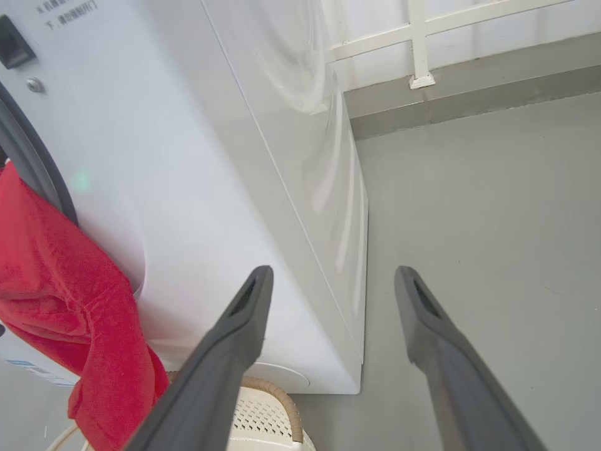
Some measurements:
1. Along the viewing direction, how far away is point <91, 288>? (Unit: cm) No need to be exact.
26 cm.
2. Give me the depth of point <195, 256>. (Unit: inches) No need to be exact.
Estimated at 9 in.
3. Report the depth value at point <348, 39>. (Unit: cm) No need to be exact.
Somewhere near 101 cm.
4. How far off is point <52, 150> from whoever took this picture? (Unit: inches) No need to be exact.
Depth: 9 in.
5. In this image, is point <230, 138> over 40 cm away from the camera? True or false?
false
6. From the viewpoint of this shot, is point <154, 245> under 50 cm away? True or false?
true
